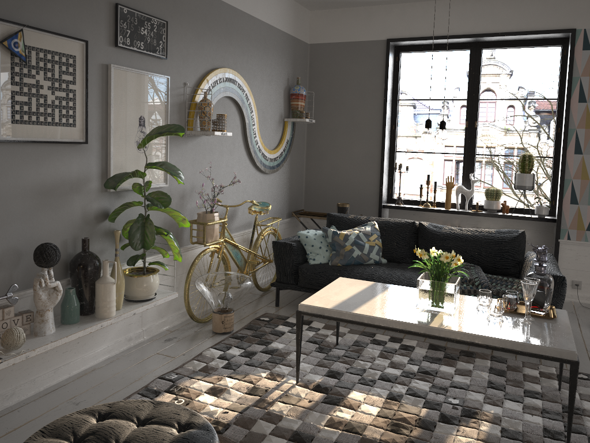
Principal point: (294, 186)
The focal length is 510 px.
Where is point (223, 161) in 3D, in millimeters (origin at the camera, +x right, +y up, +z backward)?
(-627, 224, -4494)

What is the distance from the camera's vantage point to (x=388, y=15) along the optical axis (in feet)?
18.4

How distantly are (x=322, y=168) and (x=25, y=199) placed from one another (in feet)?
12.3

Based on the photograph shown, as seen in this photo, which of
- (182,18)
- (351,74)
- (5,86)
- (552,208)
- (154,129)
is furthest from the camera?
(351,74)

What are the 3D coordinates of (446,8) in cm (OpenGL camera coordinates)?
(159, 186, -534)

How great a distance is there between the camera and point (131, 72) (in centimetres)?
336

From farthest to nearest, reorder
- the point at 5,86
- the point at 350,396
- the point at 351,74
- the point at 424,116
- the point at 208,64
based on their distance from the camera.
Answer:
the point at 424,116 → the point at 351,74 → the point at 208,64 → the point at 350,396 → the point at 5,86

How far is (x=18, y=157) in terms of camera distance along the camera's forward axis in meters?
2.68

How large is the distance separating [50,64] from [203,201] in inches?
60.6

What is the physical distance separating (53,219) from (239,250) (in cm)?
182

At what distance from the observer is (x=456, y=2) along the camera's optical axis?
530cm

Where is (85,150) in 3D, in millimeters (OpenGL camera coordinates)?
(-1267, 220, -3085)

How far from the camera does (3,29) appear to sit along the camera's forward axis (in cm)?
253

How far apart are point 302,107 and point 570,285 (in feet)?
10.6

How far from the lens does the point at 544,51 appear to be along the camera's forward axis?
106 feet

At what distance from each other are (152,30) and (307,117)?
2308 mm

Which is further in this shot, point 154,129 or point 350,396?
point 154,129

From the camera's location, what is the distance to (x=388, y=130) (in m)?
5.75

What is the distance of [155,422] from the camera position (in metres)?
1.98

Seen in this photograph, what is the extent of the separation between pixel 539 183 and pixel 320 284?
3275 centimetres

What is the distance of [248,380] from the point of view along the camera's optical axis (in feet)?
9.95

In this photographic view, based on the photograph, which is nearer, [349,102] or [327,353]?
[327,353]

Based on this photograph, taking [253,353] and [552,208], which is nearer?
[253,353]
